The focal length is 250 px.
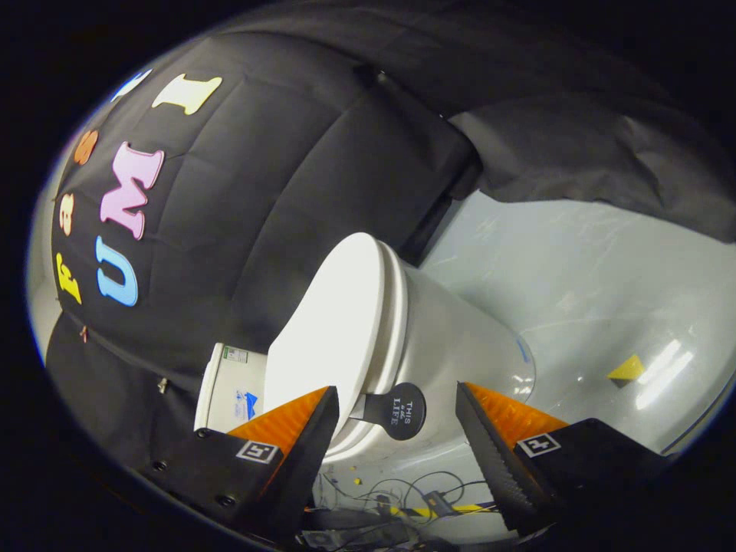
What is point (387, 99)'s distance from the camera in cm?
54.9

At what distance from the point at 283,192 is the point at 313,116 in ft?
0.868

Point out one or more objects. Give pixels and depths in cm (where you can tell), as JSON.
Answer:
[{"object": "white toilet", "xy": [452, 336]}, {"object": "white cistern", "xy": [225, 387], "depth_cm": 43.1}, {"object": "small yellow marker", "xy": [627, 370]}]

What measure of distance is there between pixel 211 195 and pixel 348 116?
45.8 centimetres

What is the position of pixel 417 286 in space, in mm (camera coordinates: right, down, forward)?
(51, 12, 254)

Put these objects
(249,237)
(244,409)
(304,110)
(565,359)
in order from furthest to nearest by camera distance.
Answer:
(249,237)
(304,110)
(244,409)
(565,359)

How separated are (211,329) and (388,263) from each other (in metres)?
0.937

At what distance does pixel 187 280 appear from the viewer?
733 millimetres

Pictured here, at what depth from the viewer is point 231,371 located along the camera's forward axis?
1.565 ft

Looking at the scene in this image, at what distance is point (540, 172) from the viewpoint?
523mm

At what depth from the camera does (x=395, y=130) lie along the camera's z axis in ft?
1.969

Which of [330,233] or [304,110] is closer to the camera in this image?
[304,110]

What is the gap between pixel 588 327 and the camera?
13.67 inches

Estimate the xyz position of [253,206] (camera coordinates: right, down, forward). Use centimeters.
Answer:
(-33.5, -23.0, 65.0)

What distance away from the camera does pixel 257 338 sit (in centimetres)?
93.3

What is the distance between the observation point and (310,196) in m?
0.668

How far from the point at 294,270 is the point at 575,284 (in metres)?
0.782

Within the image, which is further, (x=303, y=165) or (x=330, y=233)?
(x=330, y=233)
